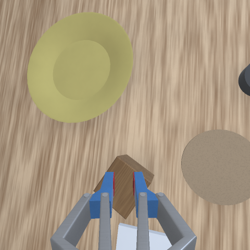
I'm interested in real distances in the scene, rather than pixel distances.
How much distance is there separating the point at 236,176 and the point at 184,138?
0.078m

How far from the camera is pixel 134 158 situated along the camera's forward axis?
248mm

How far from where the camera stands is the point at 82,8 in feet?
1.008

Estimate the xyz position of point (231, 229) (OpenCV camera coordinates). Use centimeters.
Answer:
(13.5, 13.3, 20.7)

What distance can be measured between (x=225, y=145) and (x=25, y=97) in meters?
0.345

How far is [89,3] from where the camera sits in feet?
1.003

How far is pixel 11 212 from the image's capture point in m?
0.285

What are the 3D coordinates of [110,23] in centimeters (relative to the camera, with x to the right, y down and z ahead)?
(-2.3, -16.6, 26.9)

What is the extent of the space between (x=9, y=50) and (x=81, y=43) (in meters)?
0.165

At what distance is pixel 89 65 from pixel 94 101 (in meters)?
0.069

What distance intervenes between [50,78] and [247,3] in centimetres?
33.2

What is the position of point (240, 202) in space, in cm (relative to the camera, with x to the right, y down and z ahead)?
(14.5, 9.8, 20.5)

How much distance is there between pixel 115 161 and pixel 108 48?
19.1 cm

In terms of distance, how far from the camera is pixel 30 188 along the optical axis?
0.283m

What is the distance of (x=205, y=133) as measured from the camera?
225 millimetres

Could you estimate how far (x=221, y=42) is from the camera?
0.240 metres

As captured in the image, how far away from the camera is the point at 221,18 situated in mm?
245

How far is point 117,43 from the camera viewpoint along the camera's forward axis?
0.266 meters
